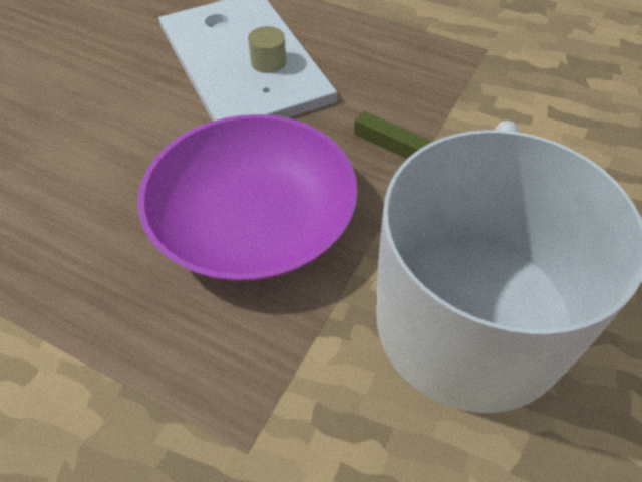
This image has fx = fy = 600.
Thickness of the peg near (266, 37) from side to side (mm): 24
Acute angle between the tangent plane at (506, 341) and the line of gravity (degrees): 0
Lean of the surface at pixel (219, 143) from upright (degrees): 40
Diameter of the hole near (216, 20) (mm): 17
